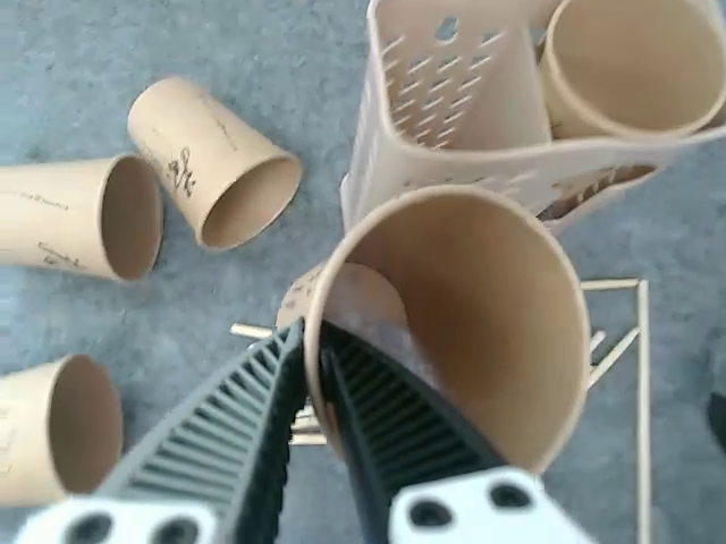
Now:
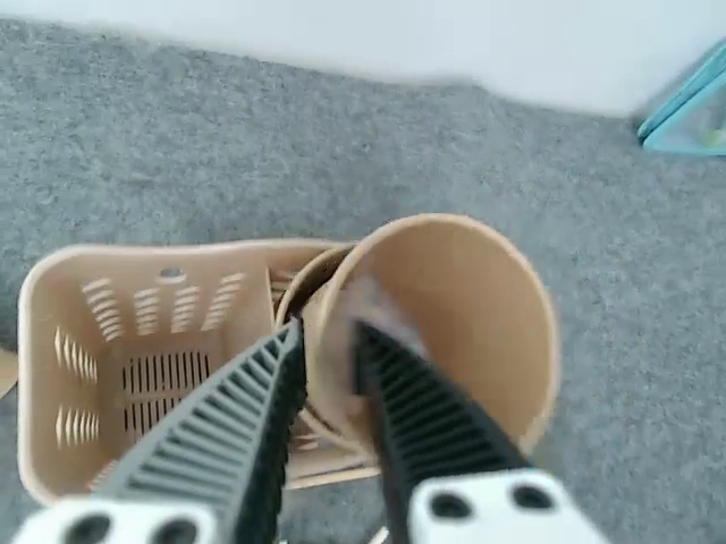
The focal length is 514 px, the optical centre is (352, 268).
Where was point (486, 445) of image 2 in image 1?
on the gripper
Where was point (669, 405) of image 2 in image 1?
out of view
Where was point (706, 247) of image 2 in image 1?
out of view
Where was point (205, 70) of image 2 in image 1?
out of view
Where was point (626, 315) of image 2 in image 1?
out of view
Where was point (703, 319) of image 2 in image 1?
out of view
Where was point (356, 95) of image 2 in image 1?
out of view
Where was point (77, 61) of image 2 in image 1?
out of view
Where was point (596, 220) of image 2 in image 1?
out of view
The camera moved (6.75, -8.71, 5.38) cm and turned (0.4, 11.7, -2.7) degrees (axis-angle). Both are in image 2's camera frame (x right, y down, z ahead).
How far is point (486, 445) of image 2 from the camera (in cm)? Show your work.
Match in image 1: it moves with the camera, so can't triangulate
Estimated depth: about 9.0 cm
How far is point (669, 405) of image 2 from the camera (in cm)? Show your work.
Match in image 1: out of view, so can't triangulate
Estimated depth: about 38.3 cm
